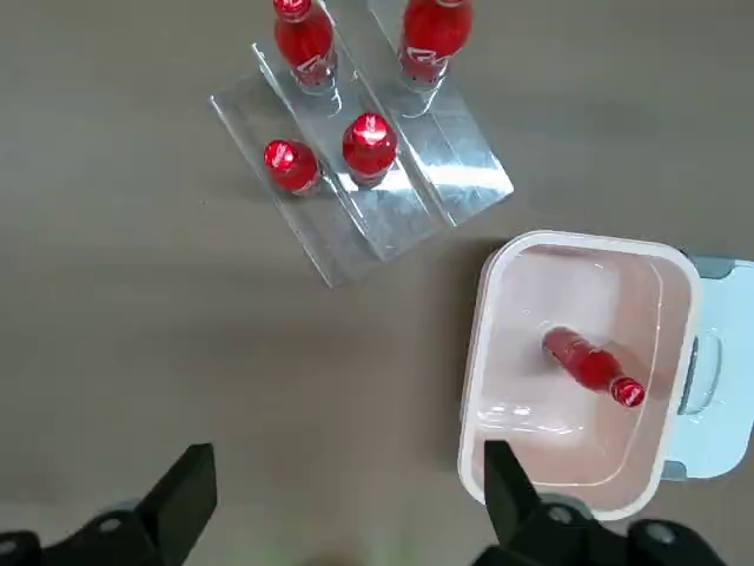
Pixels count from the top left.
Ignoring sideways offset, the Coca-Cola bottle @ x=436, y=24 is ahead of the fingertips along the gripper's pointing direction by 19 centimeters.
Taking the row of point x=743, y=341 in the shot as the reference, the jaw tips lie below it.
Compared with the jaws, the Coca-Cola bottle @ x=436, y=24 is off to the right.
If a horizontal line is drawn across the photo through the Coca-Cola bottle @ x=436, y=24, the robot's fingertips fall below it.
